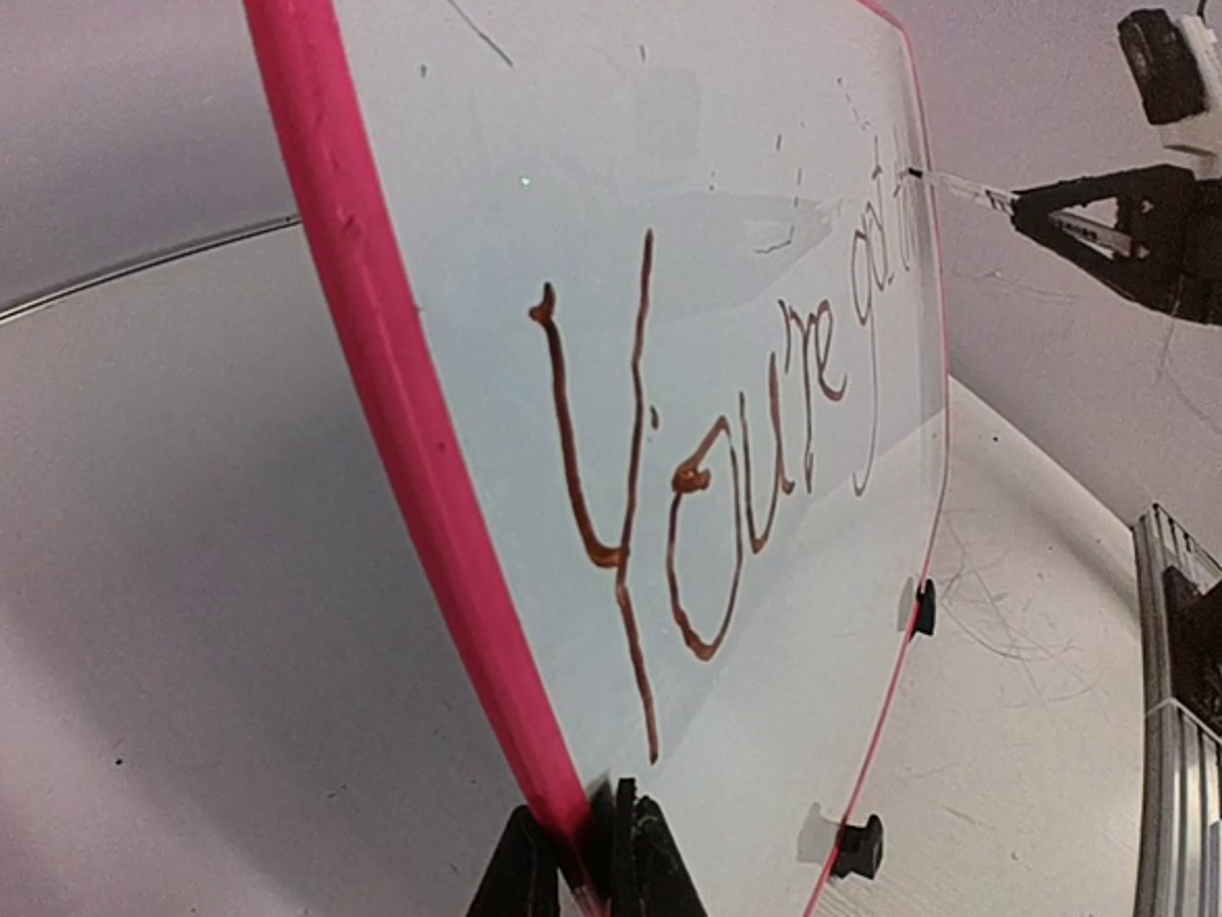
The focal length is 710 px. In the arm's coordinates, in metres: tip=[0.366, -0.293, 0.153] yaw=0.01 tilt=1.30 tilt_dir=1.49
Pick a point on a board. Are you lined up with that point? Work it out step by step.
Board: pixel (635, 303)
Going straight down, the gripper lands at: (594, 826)
Error right in the image ≈ -0.014 m (measured in the arm's xy plane; from this camera angle, the point appears right of the landing spot)
Error up in the image ≈ 0.045 m
Image right, in the arm's axes = (cos(yaw), sin(yaw)) = (cos(0.01), sin(0.01)) = (1.000, 0.010)
Image up, in the arm's axes = (-sin(yaw), cos(yaw)) = (-0.010, 1.000)
Move = error right × image right + error up × image up = -0.014 × (1.000, 0.010) + 0.045 × (-0.010, 1.000) = (-0.014, 0.045) m
Goal = tip + move = (0.366, -0.293) + (-0.014, 0.045) = (0.352, -0.248) m
Distance to move = √((-0.014)² + 0.045²) = 0.047 m
Lined up (within 0.02 m)? 0.047 ≥ 0.02, so no
